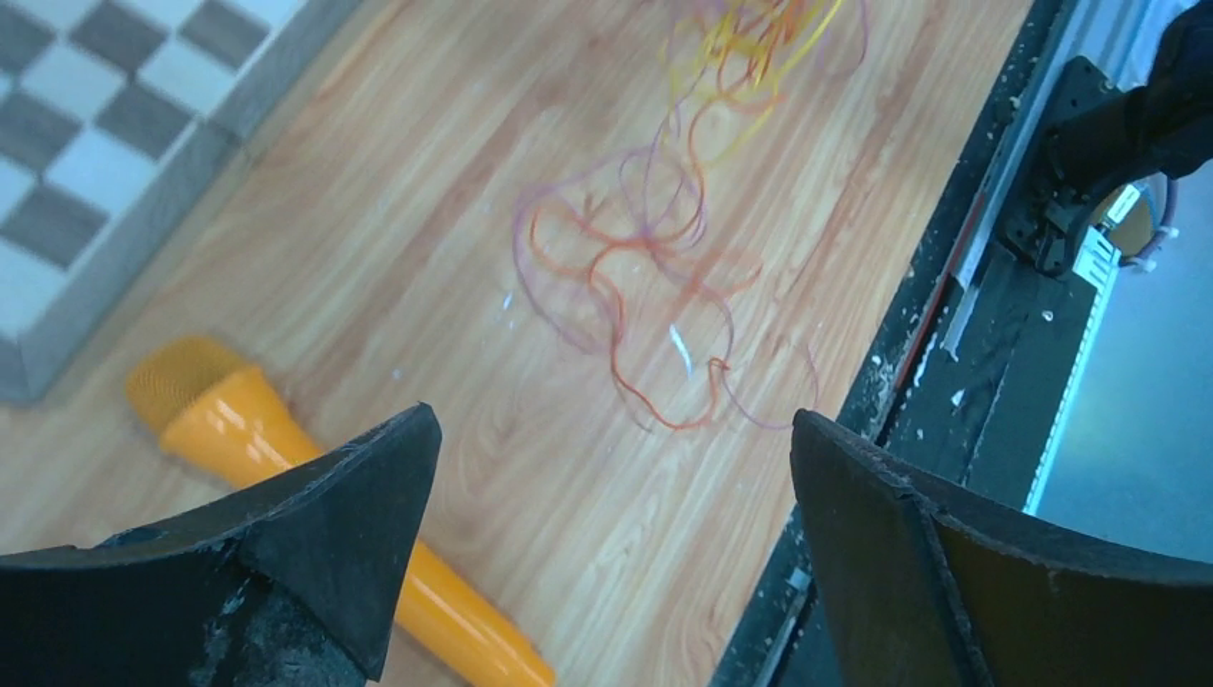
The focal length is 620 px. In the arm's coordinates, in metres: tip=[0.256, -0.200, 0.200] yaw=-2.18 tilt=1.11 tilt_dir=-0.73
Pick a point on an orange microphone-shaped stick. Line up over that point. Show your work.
Orange microphone-shaped stick: pixel (208, 404)
Going straight down, the gripper lands at: (520, 451)
Error right in the image ~ -0.135 m
Error up in the image ~ 0.013 m
Image right, in the arm's axes = (cos(yaw), sin(yaw)) = (cos(-2.18), sin(-2.18)) = (-0.572, -0.820)
Image up, in the arm's axes = (-sin(yaw), cos(yaw)) = (0.820, -0.572)
Move = error right * image right + error up * image up = -0.135 * (-0.572, -0.820) + 0.013 * (0.820, -0.572) = (0.088, 0.103) m
Target = tip + move = (0.256, -0.200) + (0.088, 0.103) = (0.344, -0.097) m
Length of the move = sqrt(0.088**2 + 0.103**2) = 0.135 m
Lined up before the move (within 0.02 m)? 0.135 >= 0.02, so no
